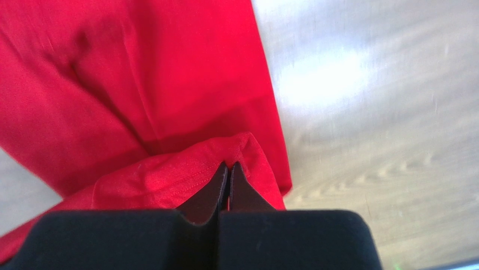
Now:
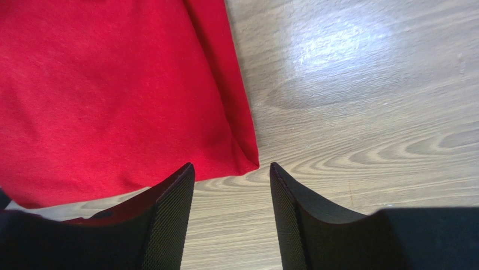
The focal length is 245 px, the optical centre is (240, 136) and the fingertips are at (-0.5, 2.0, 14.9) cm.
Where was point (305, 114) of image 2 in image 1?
[329, 147]
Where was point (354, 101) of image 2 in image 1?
[363, 134]
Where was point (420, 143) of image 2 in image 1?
[415, 160]
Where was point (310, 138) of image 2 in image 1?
[333, 165]
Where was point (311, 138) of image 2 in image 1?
[334, 166]
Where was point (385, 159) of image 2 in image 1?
[391, 176]
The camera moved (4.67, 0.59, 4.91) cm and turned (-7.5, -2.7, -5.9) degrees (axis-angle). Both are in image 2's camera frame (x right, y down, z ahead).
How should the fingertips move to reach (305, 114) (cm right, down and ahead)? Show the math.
Match in image 1: (329, 147)
Lens distortion: small
Without the rotation = (329, 147) rotated by (7.5, 2.7, 5.9) degrees = (342, 125)
Shift in x = 342 - 305 = 37 px
Pixels from centre = 342 - 240 = 102 px
Depth = (focal length · move right - pixels from centre · move ahead) / shift = (245 · 4.67 - 102 · 4.91) / 37 = (1144.15 - 500.82) / 37 = 643.33 / 37 = 17.4 cm
Right of the camera = (x - centre x) · depth / focal length = (305 - 240) · 17.4 / 245 = 4.6 cm
Down from the camera = (y - centre y) · depth / focal length = (114 - 136) · 17.4 / 245 = -1.6 cm
From the fingertips = (right, down, depth) - fingertips = (4.6, -1.6, 17.4) - (-0.5, 2.0, 14.9) = (5.1, -3.6, 2.5) cm
Between the fingers? no
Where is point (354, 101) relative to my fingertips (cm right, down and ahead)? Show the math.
Match in image 1: (363, 134)
Lens distortion: small
Without the rotation = (363, 134) rotated by (7.5, 2.7, 5.9) degrees = (380, 115)
Shift in x = 380 - 354 = 26 px
Pixels from centre = 380 - 240 = 140 px
Depth = (focal length · move right - pixels from centre · move ahead) / shift = (245 · 4.67 - 140 · 4.91) / 26 = (1144.15 - 687.4) / 26 = 456.75 / 26 = 17.6 cm
Right of the camera = (x - centre x) · depth / focal length = (354 - 240) · 17.6 / 245 = 8.2 cm
Down from the camera = (y - centre y) · depth / focal length = (101 - 136) · 17.6 / 245 = -2.5 cm
From the fingertips = (right, down, depth) - fingertips = (8.2, -2.5, 17.6) - (-0.5, 2.0, 14.9) = (8.7, -4.5, 2.7) cm
Between the fingers? no
